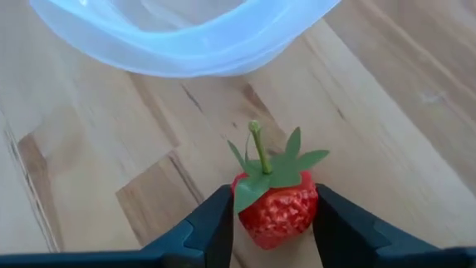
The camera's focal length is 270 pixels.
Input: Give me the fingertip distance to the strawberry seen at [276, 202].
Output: Distance is 0.6 in.
